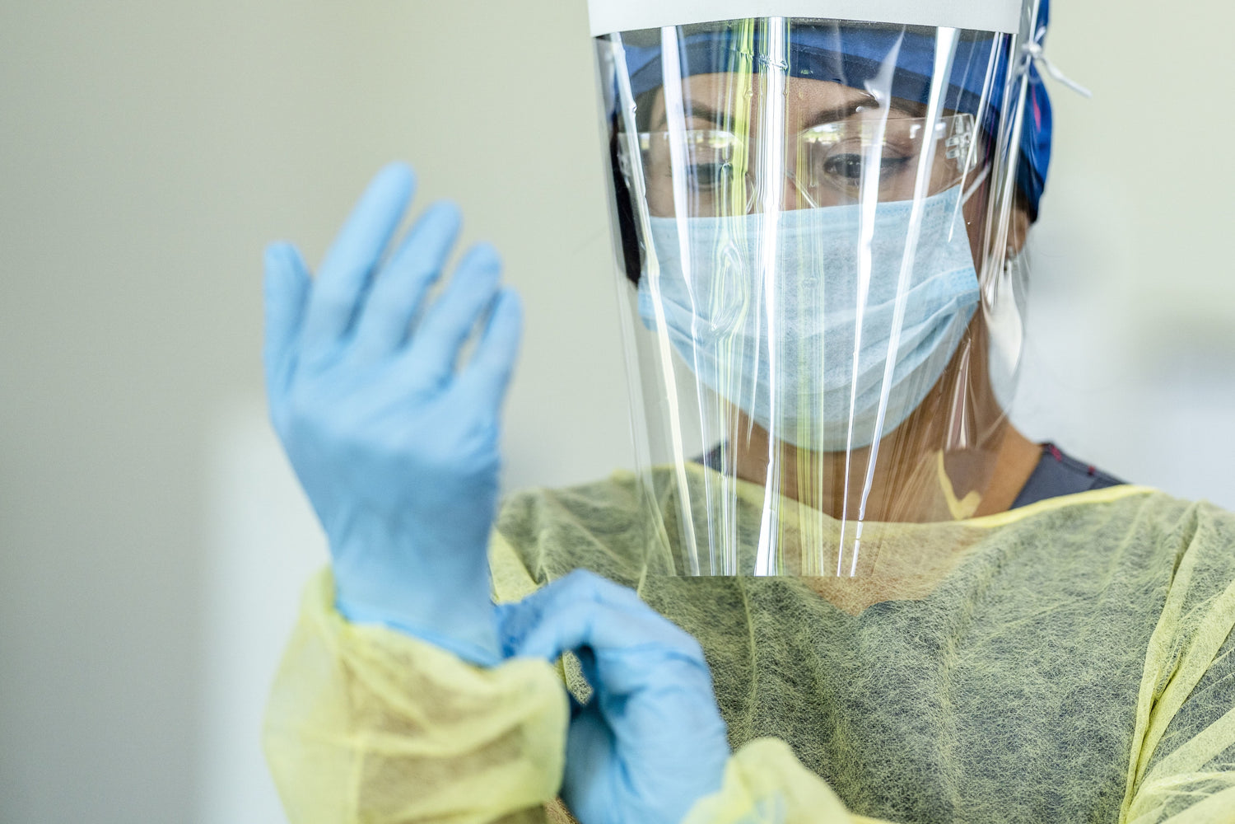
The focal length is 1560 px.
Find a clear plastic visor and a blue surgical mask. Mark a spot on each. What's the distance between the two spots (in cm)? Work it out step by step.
Clear plastic visor: pixel (814, 284), depth ≈ 66.2 cm
Blue surgical mask: pixel (817, 313), depth ≈ 66.1 cm
Difference in the image plane ≈ 1.2 cm
Depth difference = 66.2 - 66.1 = 0.1 cm
Straight-line distance = sqrt(difference in the image plane^2 + depth difference^2) = sqrt(1.2^2 + 0.1^2) = 1.2 cm
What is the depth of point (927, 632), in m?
0.663
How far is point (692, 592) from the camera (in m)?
0.721
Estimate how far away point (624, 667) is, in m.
0.532
